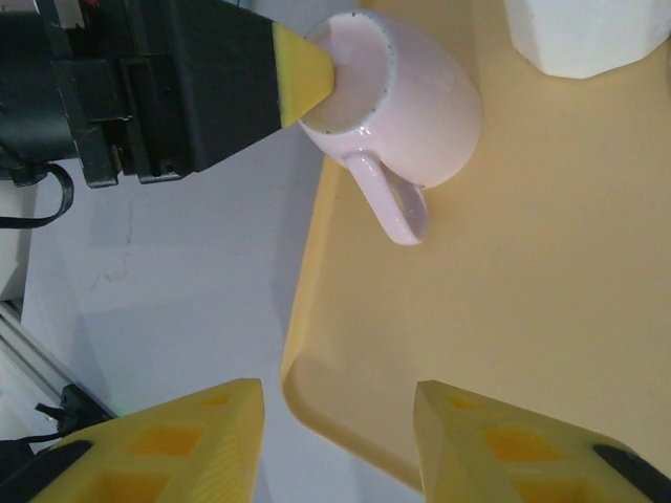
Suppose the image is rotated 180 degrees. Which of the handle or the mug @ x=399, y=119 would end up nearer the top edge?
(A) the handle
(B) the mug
A
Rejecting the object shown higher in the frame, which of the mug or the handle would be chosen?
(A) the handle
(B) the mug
A
